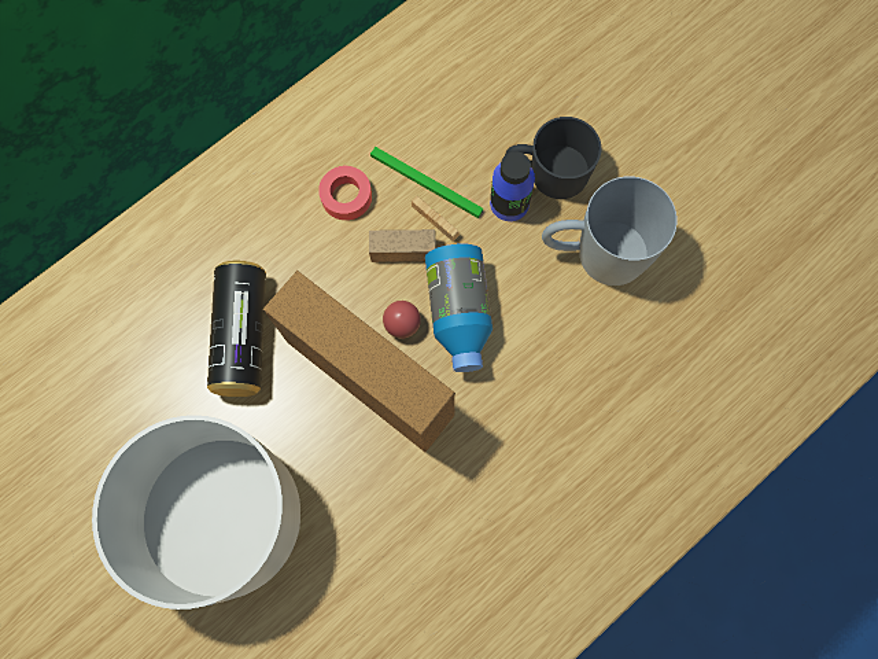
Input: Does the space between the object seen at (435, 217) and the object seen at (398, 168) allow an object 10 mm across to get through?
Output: Yes.
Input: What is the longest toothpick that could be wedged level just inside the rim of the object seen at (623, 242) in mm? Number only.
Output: 85
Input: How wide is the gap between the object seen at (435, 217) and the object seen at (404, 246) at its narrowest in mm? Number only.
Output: 10
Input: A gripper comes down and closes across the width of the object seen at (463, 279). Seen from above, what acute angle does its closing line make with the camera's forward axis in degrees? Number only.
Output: 83
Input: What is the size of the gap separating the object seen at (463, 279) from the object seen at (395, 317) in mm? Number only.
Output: 12
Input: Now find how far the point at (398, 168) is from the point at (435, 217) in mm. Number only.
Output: 76
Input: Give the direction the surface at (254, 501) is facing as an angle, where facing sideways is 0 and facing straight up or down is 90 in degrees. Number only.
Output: 90
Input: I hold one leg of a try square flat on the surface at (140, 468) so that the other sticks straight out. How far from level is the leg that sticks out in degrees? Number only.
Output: 2
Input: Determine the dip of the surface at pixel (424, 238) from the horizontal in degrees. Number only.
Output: 0
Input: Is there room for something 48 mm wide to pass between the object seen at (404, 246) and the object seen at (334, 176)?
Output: No.
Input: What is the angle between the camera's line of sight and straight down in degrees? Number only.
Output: 15
